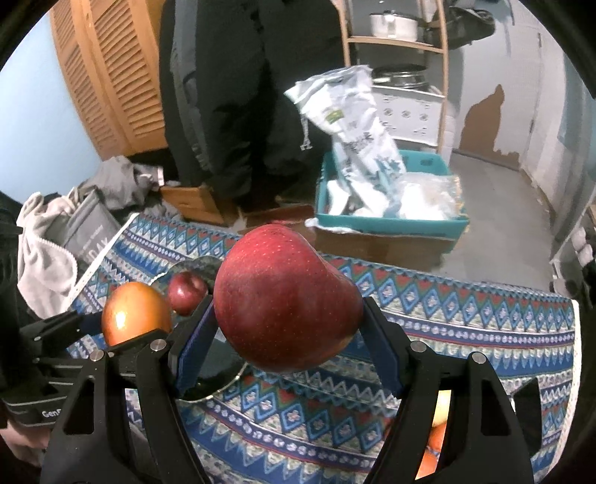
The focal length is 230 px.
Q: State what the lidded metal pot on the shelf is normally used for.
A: Cooking food
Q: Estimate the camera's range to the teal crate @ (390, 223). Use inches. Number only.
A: 17.3
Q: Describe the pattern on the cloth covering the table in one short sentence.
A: It has bands of geometric shapes, including diamonds and zigzags.
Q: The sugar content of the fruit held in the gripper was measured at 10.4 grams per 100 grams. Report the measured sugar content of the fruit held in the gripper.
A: 10.4 grams per 100 grams
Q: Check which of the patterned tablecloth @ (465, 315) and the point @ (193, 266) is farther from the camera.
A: point @ (193, 266)
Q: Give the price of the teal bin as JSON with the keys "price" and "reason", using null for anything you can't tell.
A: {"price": null, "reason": "The photo doesn't show what the bin cost."}
